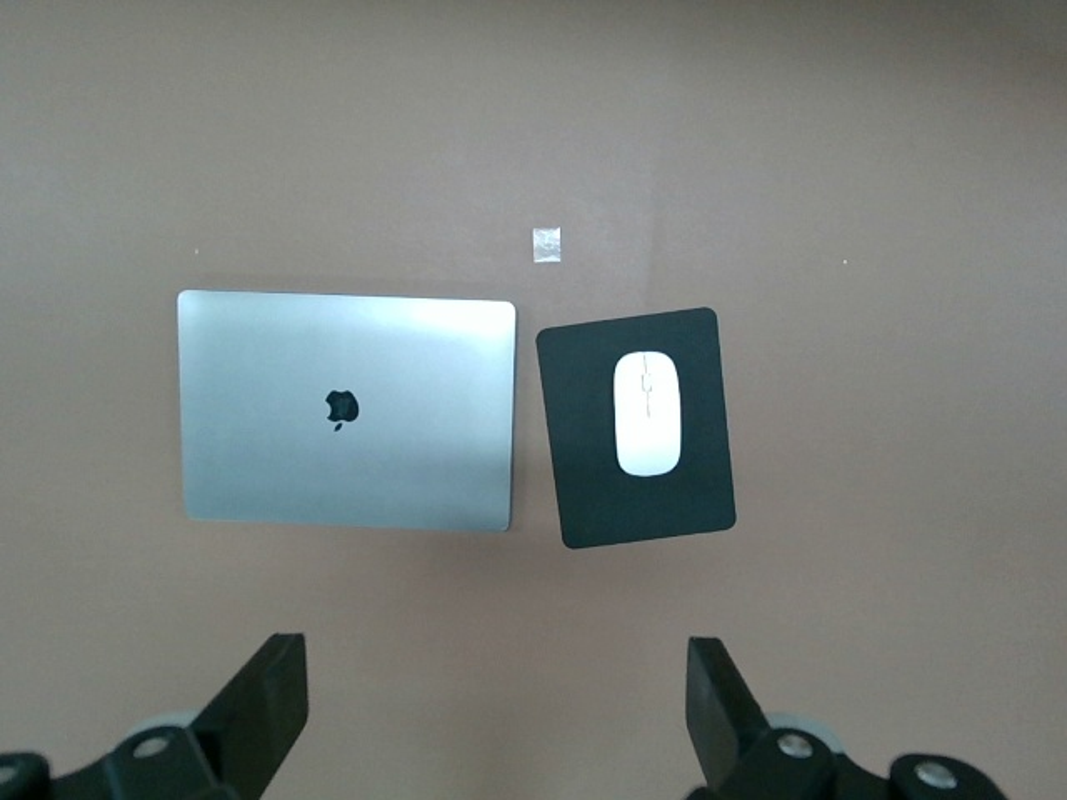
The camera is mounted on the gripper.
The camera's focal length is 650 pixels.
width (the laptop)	8.2 inches
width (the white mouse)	2.3 inches
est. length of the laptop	12.0 inches
